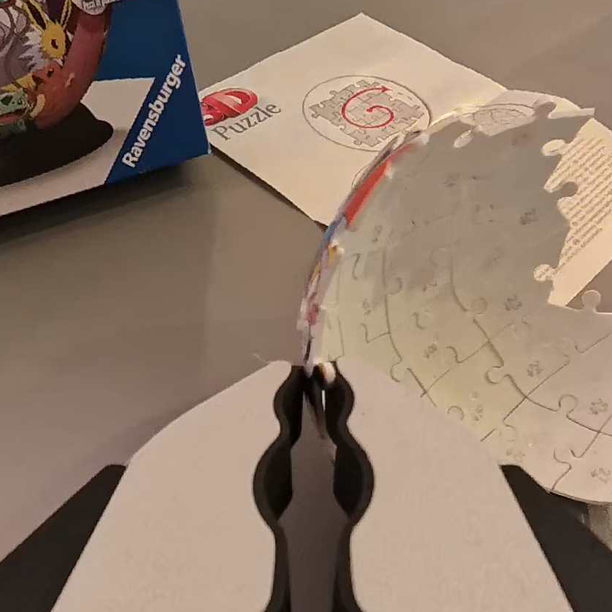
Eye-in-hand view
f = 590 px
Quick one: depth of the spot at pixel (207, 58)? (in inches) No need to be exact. 14
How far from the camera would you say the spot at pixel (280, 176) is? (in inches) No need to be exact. 11
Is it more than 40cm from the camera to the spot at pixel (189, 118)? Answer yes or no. No
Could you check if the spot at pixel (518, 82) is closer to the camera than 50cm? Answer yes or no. Yes
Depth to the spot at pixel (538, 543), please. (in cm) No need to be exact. 7
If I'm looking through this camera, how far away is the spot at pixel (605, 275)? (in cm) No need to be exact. 25
